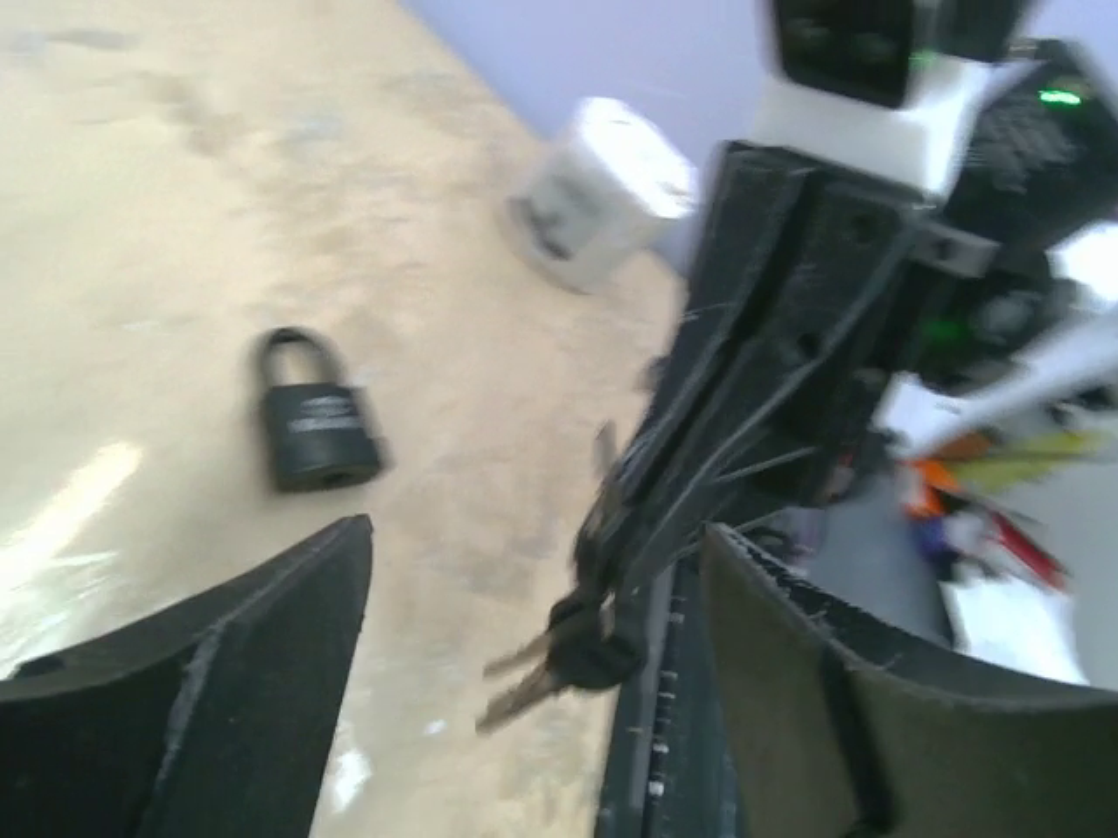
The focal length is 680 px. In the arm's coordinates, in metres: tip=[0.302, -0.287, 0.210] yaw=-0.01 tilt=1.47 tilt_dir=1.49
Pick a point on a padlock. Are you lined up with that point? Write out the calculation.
Padlock: at (320, 440)
Going straight down, the gripper lands at: (252, 703)
Error right in the picture: about -0.004 m
Error up in the picture: about 0.113 m
Picture right, in the arm's axes = (cos(yaw), sin(yaw)) = (cos(-0.01), sin(-0.01)) = (1.000, -0.010)
Picture up, in the arm's axes = (-sin(yaw), cos(yaw)) = (0.010, 1.000)
Move = error right * picture right + error up * picture up = -0.004 * (1.000, -0.010) + 0.113 * (0.010, 1.000) = (-0.003, 0.113) m
Target = tip + move = (0.302, -0.287) + (-0.003, 0.113) = (0.299, -0.174) m
Length of the move = sqrt((-0.003)^2 + 0.113^2) = 0.113 m
Lined up (within 0.02 m)? 0.113 >= 0.02, so no
